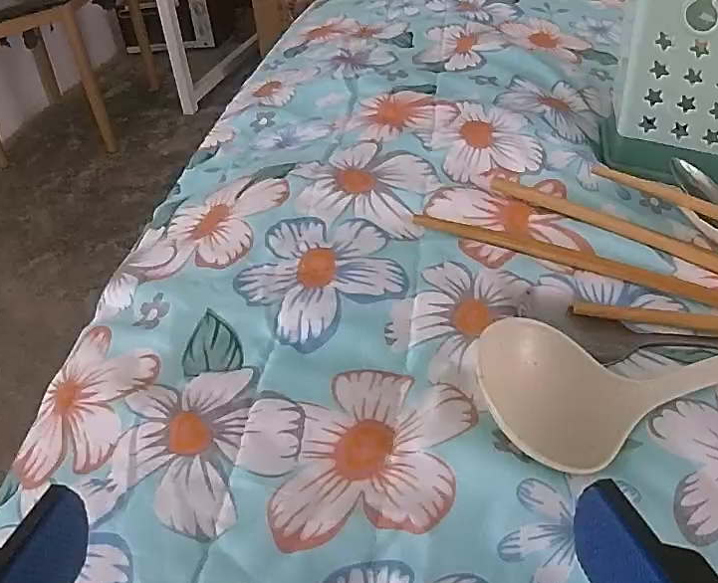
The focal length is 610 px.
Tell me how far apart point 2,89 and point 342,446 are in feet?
5.57

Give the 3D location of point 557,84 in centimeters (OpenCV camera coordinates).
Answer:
(12.3, -12.9, 35.1)

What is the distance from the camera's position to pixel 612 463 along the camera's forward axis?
0.588ft

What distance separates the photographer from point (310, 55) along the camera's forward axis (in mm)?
432

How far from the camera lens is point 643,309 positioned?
22.3 cm

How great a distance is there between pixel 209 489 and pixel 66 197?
1245 mm

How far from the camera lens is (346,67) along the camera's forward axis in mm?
393

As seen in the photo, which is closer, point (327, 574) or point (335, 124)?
point (327, 574)

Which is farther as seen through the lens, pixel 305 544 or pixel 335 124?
pixel 335 124

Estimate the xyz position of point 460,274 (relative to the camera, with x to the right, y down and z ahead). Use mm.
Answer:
(40, -7, 241)

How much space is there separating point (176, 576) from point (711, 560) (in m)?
0.16

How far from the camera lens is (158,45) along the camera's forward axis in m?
1.78

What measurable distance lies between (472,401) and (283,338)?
0.07 metres

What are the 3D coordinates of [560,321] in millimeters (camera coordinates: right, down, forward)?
(76, 11, 224)

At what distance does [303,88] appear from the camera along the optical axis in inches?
15.06

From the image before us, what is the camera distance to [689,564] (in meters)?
0.08

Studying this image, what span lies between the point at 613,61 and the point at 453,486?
34.1 cm

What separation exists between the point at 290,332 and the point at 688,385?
0.15 m

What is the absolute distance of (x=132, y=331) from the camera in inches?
9.21

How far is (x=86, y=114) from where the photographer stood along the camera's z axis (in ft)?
5.05

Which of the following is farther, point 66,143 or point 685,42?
point 66,143

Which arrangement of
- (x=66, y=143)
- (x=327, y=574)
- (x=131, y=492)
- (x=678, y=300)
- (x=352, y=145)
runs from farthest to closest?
(x=66, y=143)
(x=352, y=145)
(x=678, y=300)
(x=131, y=492)
(x=327, y=574)

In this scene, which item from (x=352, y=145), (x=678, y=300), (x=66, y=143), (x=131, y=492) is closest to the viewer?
(x=131, y=492)
